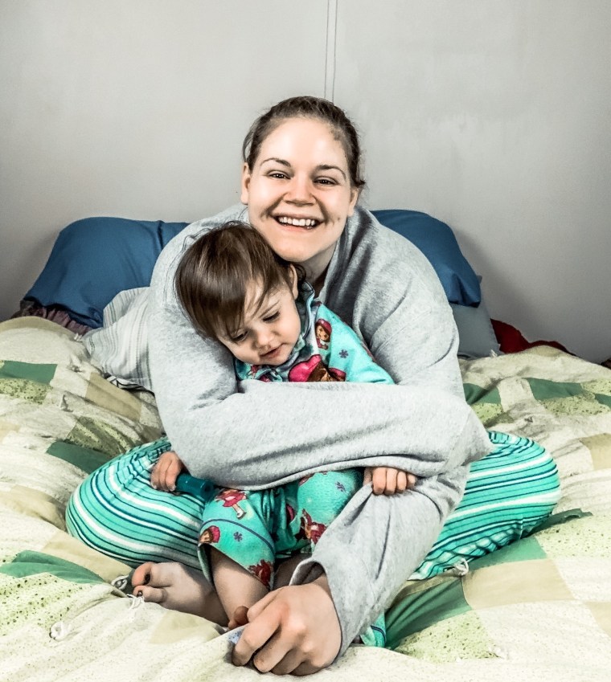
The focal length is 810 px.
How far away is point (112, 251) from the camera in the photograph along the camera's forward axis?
7.79 ft

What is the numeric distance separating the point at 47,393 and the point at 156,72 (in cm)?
128

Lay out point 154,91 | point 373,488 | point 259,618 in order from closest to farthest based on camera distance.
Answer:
1. point 259,618
2. point 373,488
3. point 154,91

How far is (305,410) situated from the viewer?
1208 millimetres

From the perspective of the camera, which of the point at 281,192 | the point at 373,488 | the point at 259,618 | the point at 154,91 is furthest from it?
the point at 154,91

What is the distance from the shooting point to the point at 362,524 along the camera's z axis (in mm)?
1084

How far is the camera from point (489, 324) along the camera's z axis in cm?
246

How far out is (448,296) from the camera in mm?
2396

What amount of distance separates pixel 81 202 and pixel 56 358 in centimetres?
91

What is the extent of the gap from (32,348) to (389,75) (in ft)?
4.87

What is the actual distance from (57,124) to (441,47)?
1274 mm

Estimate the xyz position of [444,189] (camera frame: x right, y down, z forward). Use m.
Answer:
(0.48, -0.52, 2.79)

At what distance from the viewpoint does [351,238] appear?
61.6 inches

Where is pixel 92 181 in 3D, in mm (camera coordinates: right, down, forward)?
(-697, -524, 2656)

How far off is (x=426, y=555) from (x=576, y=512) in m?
0.34

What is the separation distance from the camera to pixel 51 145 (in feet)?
8.58

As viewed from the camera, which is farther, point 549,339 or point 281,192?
point 549,339

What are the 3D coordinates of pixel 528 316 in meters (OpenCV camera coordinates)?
(0.81, -0.09, 2.95)

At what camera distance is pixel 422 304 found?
1.47 meters

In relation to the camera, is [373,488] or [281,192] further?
[281,192]

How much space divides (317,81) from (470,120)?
1.75 feet

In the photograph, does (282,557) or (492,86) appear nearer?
(282,557)

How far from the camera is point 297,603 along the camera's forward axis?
938mm
